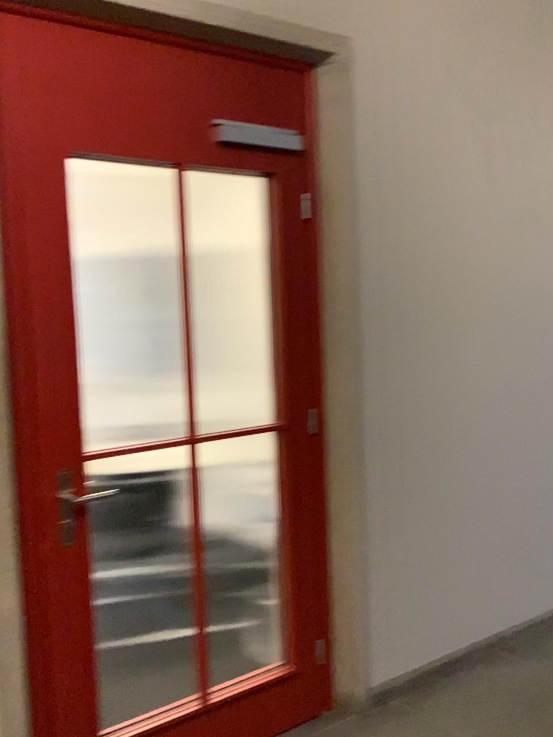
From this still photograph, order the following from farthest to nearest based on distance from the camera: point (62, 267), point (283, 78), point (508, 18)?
point (508, 18), point (283, 78), point (62, 267)

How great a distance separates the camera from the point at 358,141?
307 centimetres

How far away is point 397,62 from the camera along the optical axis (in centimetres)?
319

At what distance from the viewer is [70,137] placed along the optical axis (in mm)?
2423

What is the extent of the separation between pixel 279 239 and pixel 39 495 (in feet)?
3.97

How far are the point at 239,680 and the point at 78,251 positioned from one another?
1553mm

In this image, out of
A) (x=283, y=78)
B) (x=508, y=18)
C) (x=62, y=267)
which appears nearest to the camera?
(x=62, y=267)

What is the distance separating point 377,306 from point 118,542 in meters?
1.75

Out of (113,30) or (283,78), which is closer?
(113,30)

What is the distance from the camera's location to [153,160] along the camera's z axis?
259 centimetres

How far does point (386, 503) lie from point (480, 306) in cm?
98

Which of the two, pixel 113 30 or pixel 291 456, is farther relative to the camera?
pixel 291 456

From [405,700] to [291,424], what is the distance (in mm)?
1175

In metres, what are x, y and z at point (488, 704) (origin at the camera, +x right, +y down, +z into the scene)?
(0.80, 1.27, 3.14)

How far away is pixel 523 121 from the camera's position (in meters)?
3.73

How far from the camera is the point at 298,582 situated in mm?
3049

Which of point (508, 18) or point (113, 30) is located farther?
point (508, 18)

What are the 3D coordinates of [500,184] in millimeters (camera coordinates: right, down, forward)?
(976, -804, 3634)

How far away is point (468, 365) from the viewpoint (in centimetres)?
354

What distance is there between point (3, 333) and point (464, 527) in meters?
2.14

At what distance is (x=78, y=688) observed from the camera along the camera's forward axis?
8.18ft

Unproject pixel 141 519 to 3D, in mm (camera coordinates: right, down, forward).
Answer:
(-639, 715, 3983)

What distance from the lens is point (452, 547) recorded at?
11.5ft
